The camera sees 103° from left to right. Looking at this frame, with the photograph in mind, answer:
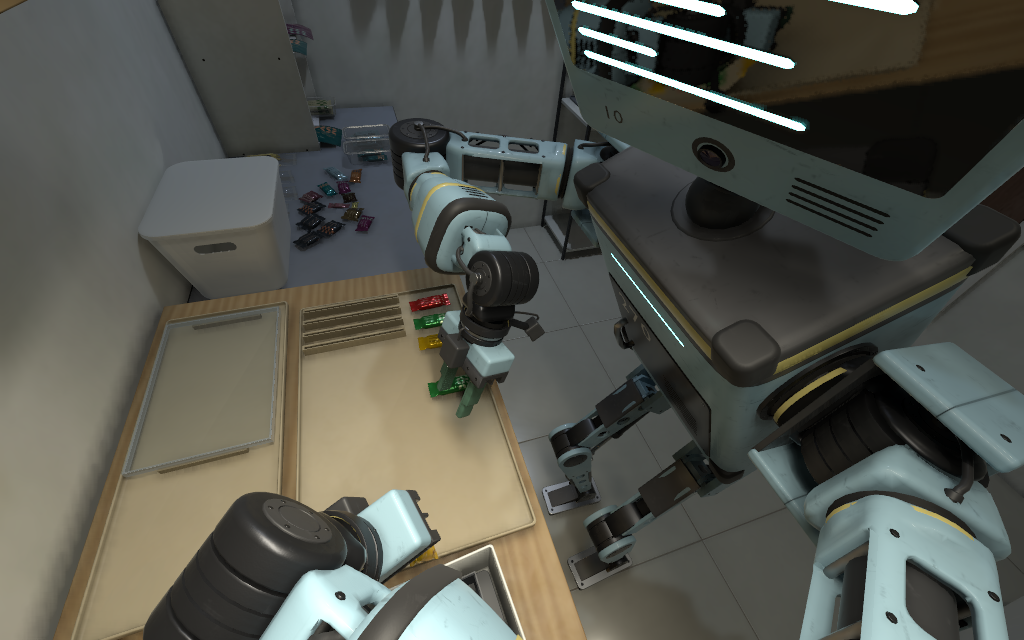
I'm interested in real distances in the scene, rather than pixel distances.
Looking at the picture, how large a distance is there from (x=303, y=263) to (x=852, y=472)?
114.1cm

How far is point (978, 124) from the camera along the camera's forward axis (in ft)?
0.619

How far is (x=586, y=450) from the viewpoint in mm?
1057

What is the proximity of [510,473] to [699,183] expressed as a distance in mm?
493

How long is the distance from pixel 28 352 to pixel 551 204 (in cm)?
226.9

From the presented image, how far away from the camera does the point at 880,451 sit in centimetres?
32.4

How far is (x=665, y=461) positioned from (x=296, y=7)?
2.178m

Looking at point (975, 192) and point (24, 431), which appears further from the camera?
point (24, 431)

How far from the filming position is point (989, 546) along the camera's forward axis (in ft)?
0.930

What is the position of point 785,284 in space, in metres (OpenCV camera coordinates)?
(0.245, -0.032, 0.366)

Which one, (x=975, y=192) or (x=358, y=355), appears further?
(x=358, y=355)

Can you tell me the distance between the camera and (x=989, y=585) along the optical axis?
25.2cm

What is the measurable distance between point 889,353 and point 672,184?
0.867 feet

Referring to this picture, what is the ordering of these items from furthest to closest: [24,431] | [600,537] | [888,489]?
[600,537] → [24,431] → [888,489]

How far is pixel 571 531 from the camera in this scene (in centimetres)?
137.1

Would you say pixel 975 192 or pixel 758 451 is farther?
pixel 758 451

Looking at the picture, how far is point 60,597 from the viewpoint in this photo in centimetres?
51.6

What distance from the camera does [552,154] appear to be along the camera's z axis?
2.143 ft

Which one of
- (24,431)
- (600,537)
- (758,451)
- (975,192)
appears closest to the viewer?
(975,192)

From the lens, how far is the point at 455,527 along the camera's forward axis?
1.953 ft

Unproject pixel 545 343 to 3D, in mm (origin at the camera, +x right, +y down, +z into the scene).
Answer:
(158, 111, 1923)

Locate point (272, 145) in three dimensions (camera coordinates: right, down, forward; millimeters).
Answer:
(-842, -613, 1435)

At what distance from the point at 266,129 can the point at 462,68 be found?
87.6 cm
